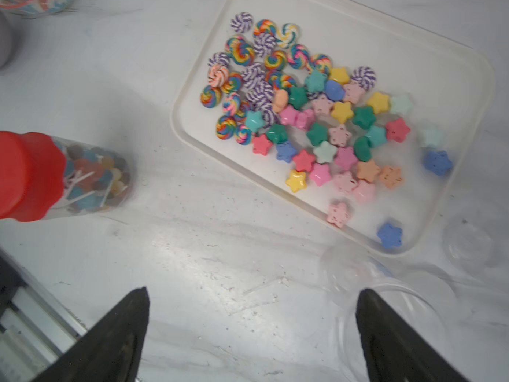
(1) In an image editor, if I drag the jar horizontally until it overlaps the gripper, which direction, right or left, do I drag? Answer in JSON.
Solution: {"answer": "right"}
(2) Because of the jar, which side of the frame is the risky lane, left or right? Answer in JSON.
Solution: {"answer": "left"}
